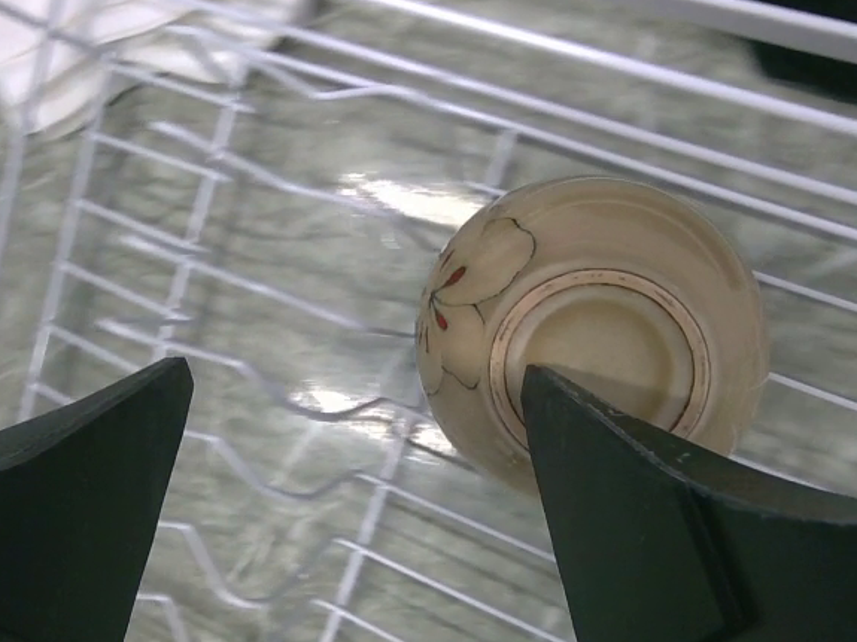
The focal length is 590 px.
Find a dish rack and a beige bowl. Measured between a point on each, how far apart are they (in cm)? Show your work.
Dish rack: at (252, 228), depth ≈ 25.9 cm
Beige bowl: at (596, 279), depth ≈ 14.6 cm
Difference in the image plane ≈ 11.4 cm
Depth difference = 25.9 - 14.6 = 11.3 cm
Distance = √(difference in the image plane² + depth difference²) = √(11.4² + 11.3²) = 16.1 cm
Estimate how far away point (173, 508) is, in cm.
28.4
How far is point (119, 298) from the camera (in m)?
0.281
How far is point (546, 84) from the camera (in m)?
0.222
